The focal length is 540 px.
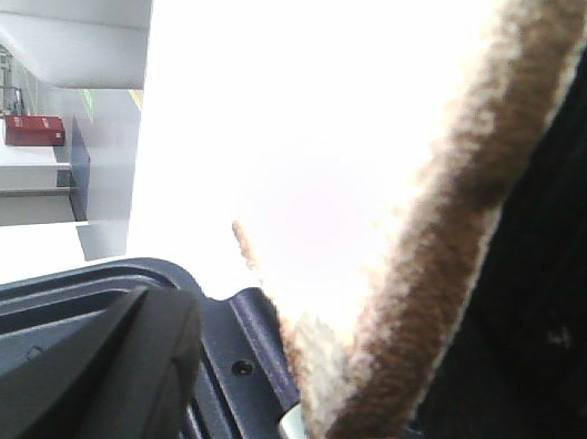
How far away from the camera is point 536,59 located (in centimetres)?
6.8

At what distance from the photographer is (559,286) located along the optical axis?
0.353 ft

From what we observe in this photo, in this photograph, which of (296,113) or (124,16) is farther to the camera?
(124,16)

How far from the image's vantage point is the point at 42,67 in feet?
3.621

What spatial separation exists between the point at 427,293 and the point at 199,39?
0.379 meters

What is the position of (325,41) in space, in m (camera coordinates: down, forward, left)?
(-0.041, 0.125, -0.007)

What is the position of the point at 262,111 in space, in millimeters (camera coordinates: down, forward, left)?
(-37, 185, 11)

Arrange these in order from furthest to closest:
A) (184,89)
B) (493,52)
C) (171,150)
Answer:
(171,150)
(184,89)
(493,52)

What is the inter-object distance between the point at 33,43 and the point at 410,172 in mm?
1209

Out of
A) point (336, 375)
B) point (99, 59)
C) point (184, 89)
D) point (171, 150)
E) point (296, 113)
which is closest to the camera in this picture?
point (336, 375)

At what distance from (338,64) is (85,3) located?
3.902 feet

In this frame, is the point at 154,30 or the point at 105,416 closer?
the point at 105,416

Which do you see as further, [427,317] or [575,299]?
[575,299]

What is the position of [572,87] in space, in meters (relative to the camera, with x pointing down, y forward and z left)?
(-0.025, 0.101, -0.052)

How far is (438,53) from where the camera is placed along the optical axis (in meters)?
0.080

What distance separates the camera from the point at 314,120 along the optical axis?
4.87 inches

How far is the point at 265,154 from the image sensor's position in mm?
164

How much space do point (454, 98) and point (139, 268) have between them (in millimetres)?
164

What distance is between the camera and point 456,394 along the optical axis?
0.085 m

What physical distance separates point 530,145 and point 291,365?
6.4 cm

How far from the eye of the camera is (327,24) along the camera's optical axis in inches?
4.93

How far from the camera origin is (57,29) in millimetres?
1125
